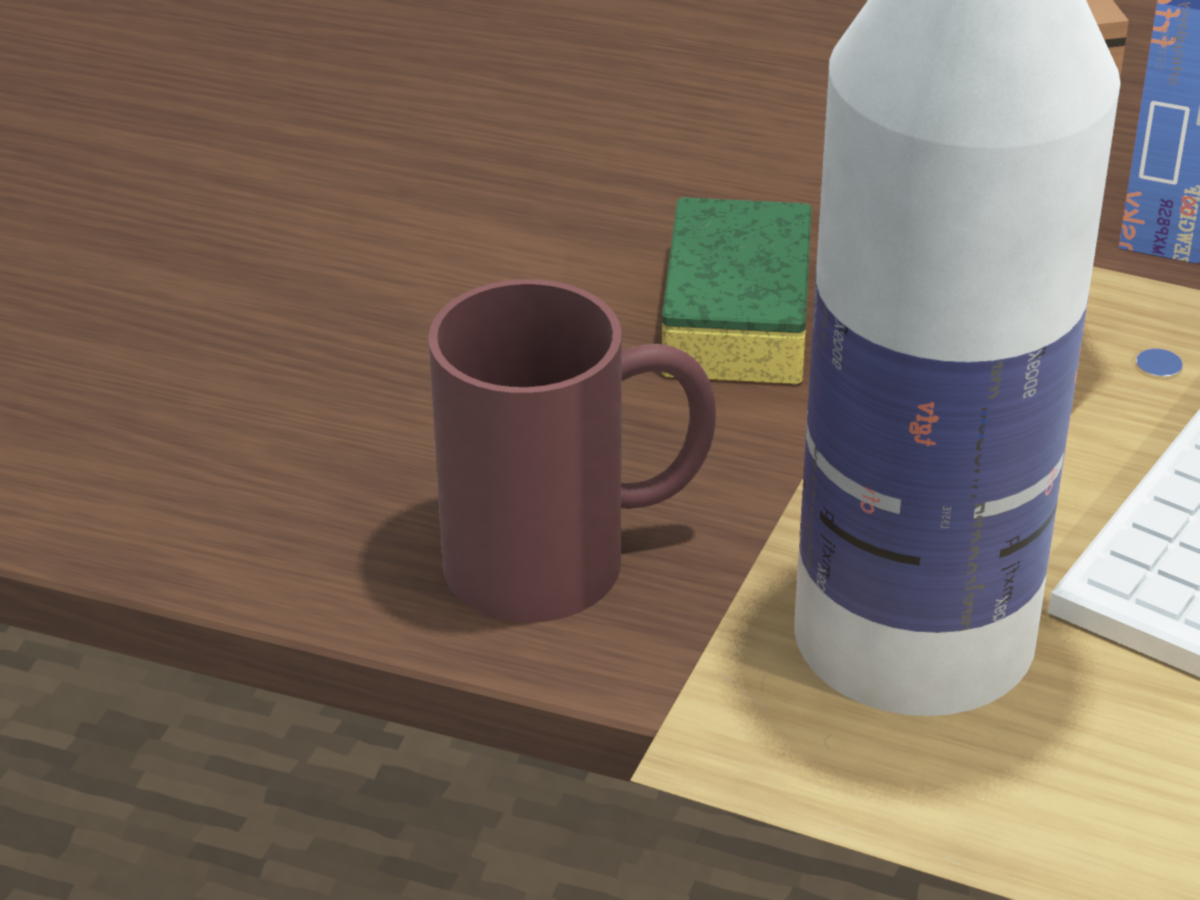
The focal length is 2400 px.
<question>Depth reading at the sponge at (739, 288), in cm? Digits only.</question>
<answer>99.0</answer>
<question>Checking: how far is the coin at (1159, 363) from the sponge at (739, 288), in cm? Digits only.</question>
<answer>17.9</answer>
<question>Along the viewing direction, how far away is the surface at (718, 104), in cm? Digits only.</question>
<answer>116.9</answer>
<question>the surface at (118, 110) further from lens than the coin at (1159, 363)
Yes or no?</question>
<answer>Yes.</answer>
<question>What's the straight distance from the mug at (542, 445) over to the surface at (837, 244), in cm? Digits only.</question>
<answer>13.9</answer>
